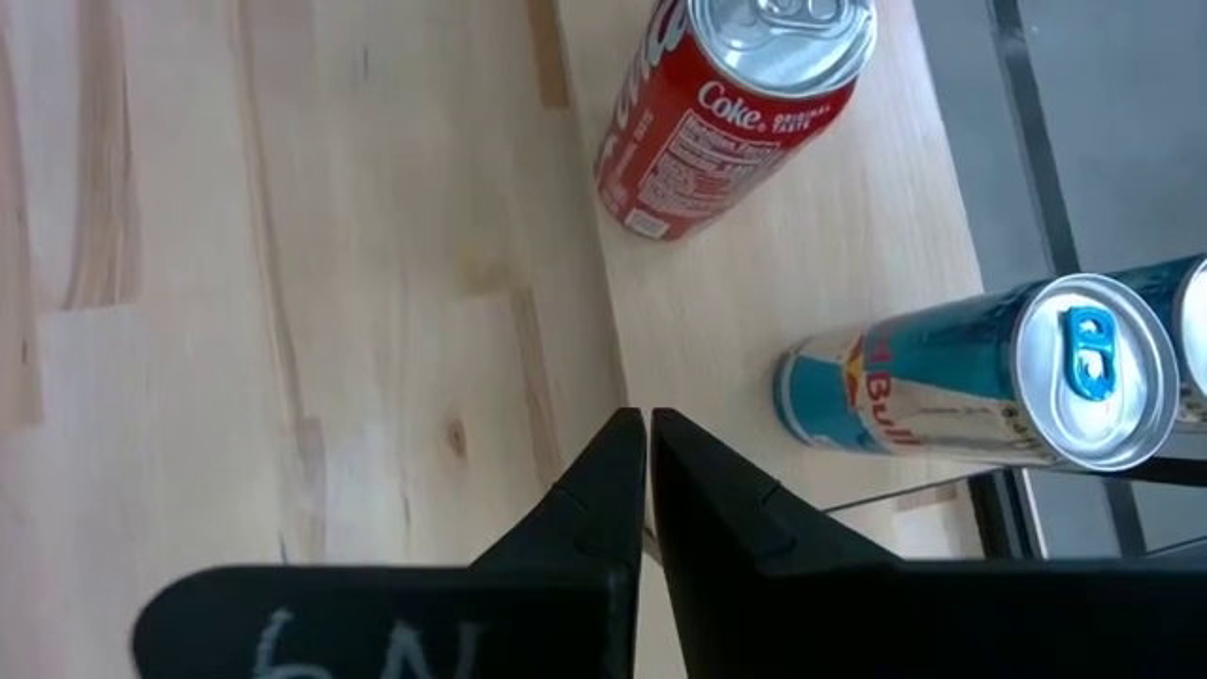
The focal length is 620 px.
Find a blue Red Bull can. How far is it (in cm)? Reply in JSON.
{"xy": [953, 400], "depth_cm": 17.4}
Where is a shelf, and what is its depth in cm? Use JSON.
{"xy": [793, 283], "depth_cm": 29.4}
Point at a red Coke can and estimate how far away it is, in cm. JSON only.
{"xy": [732, 110], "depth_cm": 17.0}
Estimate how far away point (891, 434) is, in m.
0.208
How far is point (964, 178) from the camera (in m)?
1.400
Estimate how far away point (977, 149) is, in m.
1.423
